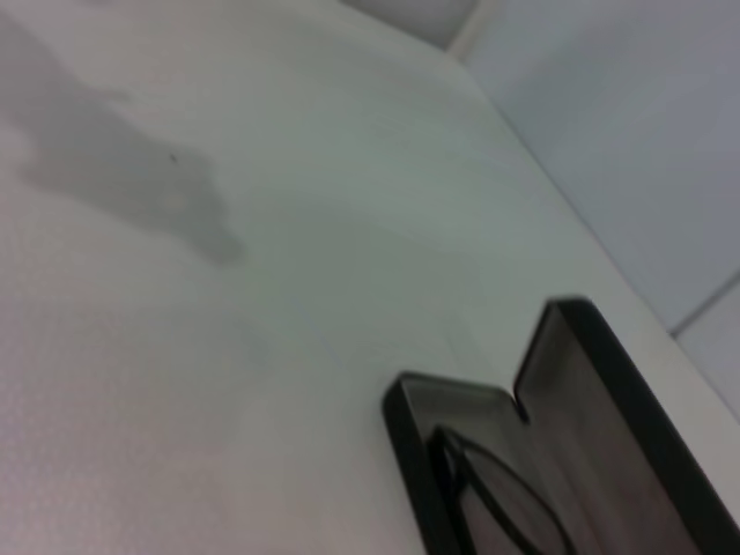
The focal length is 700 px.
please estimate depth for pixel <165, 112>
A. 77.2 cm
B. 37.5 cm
B. 37.5 cm
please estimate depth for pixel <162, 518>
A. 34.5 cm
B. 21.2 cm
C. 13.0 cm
B. 21.2 cm
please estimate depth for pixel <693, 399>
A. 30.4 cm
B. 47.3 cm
B. 47.3 cm
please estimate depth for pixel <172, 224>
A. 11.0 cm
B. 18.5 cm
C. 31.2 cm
C. 31.2 cm
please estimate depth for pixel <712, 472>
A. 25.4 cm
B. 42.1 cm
B. 42.1 cm
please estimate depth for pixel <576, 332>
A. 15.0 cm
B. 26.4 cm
B. 26.4 cm
